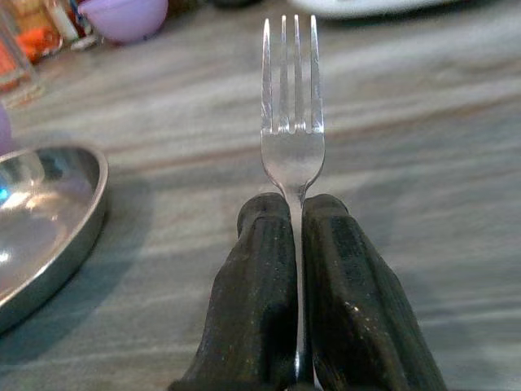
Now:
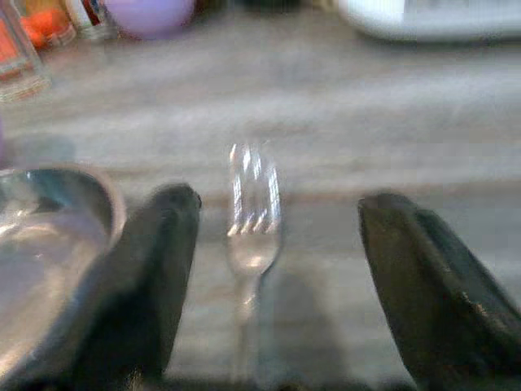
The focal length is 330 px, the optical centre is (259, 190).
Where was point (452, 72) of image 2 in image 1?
[382, 40]
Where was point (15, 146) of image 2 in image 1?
[20, 143]
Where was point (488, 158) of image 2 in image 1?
[393, 103]
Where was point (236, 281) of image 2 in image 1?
[194, 210]
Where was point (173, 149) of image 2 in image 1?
[150, 128]
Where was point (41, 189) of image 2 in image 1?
[44, 162]
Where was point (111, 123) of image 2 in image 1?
[100, 115]
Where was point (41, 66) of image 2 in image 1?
[37, 76]
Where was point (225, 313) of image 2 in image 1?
[185, 230]
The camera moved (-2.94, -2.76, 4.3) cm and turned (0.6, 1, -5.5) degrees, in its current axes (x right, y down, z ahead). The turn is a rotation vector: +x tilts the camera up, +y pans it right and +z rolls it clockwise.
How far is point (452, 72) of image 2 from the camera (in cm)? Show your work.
In image 1: (382, 40)
Lens distortion: small
Corrected for the turn = (382, 40) rotated by (-0.6, -1, 5.5) degrees = (388, 57)
Shift in x = 388 - 452 = -64 px
Pixels from centre = 388 - 259 = 129 px
Depth = (focal length * move right - pixels from centre * move ahead) / shift = (330 * (-2.94) - 129 * 4.3) / (-64) = (-970.2 - 554.7) / (-64) = -1524.9 / (-64) = 23.8 cm
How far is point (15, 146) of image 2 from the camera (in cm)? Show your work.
In image 1: (20, 143)
Lens distortion: small
Corrected for the turn = (20, 143) rotated by (-0.6, -1, 5.5) degrees = (17, 123)
Shift in y = 123 - 146 = -23 px
Pixels from centre = 123 - 190 = -67 px
Depth = (focal length * move down - pixels from centre * move ahead) / shift = (330 * (-2.76) - (-67) * 4.3) / (-23) = (-910.8 - (-288.1)) / (-23) = -622.7 / (-23) = 27.1 cm
